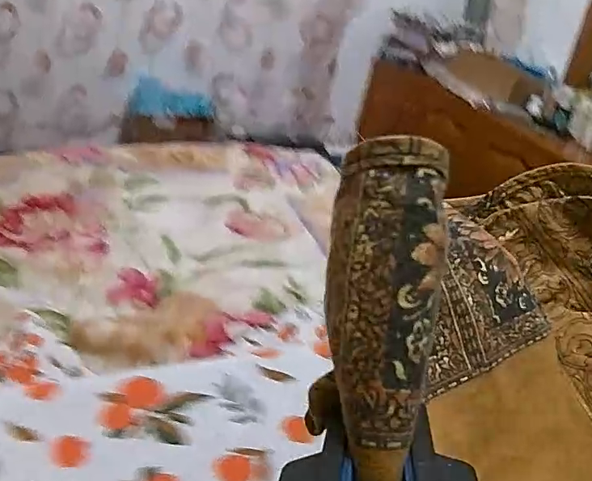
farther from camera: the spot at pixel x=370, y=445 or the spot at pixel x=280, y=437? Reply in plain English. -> Between the spot at pixel x=280, y=437 and the spot at pixel x=370, y=445, the one that lies farther from the camera is the spot at pixel x=280, y=437.
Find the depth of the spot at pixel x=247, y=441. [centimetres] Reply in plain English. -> The distance from the camera to the spot at pixel x=247, y=441 is 27.1 centimeters.
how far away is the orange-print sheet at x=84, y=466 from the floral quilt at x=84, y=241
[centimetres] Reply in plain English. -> Measured point to point, the floral quilt at x=84, y=241 and the orange-print sheet at x=84, y=466 are 72.4 centimeters apart.
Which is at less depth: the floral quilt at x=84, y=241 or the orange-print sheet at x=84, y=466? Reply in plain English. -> Between the floral quilt at x=84, y=241 and the orange-print sheet at x=84, y=466, the one more in the foreground is the orange-print sheet.
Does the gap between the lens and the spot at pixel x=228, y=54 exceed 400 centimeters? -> Nope
